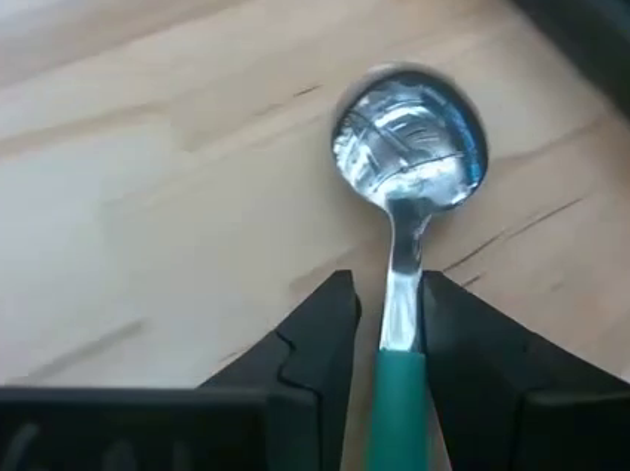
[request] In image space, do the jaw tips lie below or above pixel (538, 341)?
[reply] above
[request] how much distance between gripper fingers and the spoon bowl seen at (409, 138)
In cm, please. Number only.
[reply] 3.4
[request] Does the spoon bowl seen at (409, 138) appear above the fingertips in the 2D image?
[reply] yes
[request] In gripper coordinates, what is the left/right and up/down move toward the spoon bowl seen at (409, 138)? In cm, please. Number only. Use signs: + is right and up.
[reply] 0.6, 3.2
